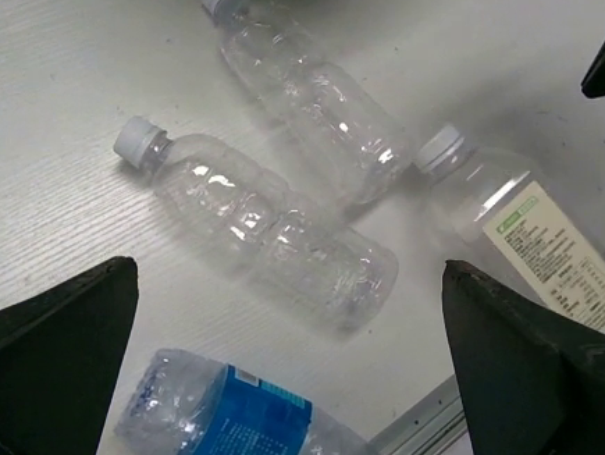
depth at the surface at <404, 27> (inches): 19
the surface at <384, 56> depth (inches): 19
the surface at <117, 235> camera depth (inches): 15
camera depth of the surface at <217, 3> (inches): 16
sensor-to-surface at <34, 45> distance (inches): 15
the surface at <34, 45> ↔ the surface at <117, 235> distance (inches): 6
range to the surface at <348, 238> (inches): 15
